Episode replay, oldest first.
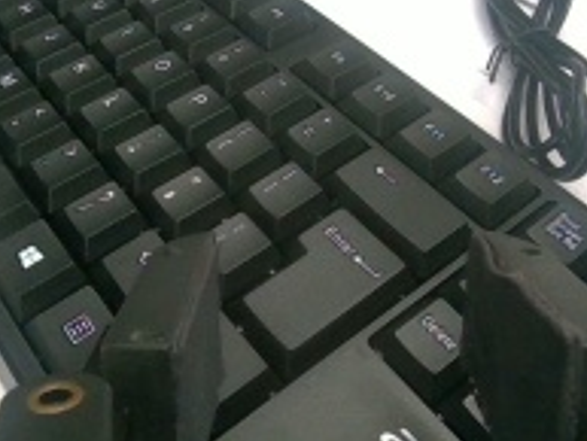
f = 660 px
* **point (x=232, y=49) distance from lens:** 19 centimetres
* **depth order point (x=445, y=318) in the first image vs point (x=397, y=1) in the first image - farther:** point (x=397, y=1) in the first image
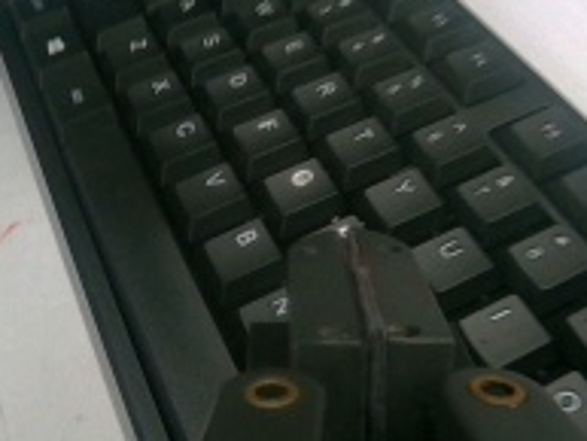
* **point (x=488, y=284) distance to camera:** 14 centimetres
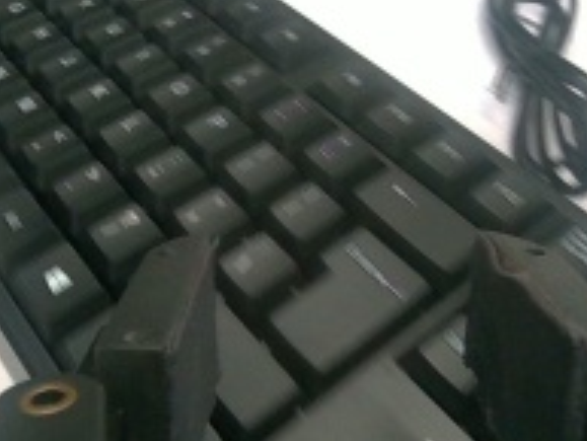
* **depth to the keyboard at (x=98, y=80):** 20 centimetres
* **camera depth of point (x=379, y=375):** 14 centimetres
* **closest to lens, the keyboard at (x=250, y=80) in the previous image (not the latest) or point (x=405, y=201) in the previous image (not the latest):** point (x=405, y=201) in the previous image (not the latest)
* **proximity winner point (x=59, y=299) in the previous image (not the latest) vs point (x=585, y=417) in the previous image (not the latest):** point (x=585, y=417) in the previous image (not the latest)
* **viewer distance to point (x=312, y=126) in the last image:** 18 centimetres
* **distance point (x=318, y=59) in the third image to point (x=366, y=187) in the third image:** 6 centimetres
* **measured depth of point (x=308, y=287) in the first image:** 14 centimetres
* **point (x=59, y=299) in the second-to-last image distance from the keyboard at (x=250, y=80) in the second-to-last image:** 7 centimetres
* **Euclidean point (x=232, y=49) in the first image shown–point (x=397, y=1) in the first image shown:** 9 centimetres
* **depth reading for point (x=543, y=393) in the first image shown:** 8 centimetres
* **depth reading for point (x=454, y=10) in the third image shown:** 26 centimetres
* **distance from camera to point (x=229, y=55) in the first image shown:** 19 centimetres
